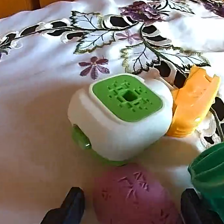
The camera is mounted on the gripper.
[request] Any idea how wide the white-and-green square case near (123, 119) is? Give it in cm. Leave out the unit.
[reply] 5
[request] How far is the white-and-green square case near (123, 119) from where the picture was taken? Give it in cm. Leave out the unit.
[reply] 10
[request] Work out how far the white embroidered cloth near (2, 139) is from the camera's viewpoint. Give it in cm. Leave out the unit.
[reply] 13
